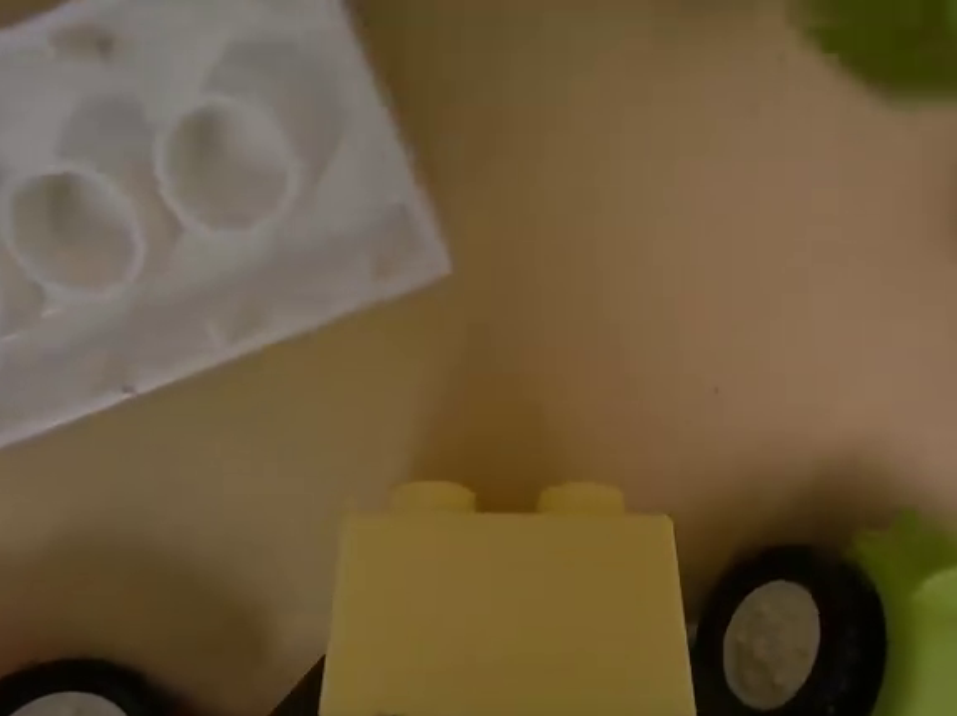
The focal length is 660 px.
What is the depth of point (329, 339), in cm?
8.8
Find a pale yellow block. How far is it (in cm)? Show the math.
Position in the image: (488, 630)
Edge pixels: (333, 627), (684, 631)
Size in the image = sqrt((684 - 333)^2 + (631 - 627)^2) = 351 px
Physical size: about 3.4 cm
Distance from the camera = focal length * physical size / size in the image = 660 * 3.4 / 351 = 6.4 cm
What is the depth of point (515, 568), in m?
0.064
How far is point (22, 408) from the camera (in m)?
0.088
